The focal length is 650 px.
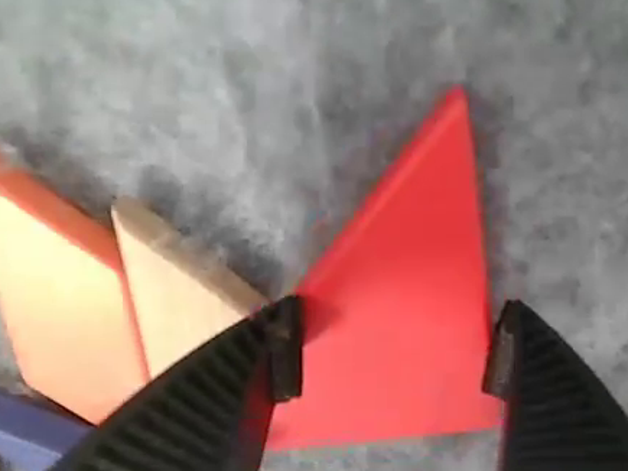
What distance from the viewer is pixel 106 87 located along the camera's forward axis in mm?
107

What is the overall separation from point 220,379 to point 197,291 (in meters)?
0.022

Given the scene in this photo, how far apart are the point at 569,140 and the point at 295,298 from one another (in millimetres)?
55

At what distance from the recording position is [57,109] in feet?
0.359

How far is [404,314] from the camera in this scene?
120 millimetres

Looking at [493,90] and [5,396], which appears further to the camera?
[5,396]

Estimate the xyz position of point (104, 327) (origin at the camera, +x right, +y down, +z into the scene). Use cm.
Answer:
(-4.0, 1.7, 12.6)

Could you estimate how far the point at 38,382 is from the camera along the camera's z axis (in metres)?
0.136

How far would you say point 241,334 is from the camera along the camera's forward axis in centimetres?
11.2

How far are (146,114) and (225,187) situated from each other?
0.018 m

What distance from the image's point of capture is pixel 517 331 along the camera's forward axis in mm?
112

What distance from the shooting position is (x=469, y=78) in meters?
0.102

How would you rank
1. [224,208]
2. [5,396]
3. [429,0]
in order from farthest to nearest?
1. [5,396]
2. [224,208]
3. [429,0]

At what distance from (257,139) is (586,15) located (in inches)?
2.15

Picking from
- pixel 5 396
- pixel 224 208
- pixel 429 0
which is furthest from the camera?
pixel 5 396

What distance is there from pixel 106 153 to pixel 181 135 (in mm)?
14

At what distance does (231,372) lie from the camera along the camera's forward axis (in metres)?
0.104

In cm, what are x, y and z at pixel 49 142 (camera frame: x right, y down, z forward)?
(-4.5, -1.6, 11.3)

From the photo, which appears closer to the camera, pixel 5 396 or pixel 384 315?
pixel 384 315

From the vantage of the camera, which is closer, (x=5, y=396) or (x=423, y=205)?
(x=423, y=205)

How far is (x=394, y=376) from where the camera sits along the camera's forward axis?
0.419 ft

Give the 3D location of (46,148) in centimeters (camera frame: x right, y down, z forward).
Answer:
(-4.6, -1.5, 11.3)

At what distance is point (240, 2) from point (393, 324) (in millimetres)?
62
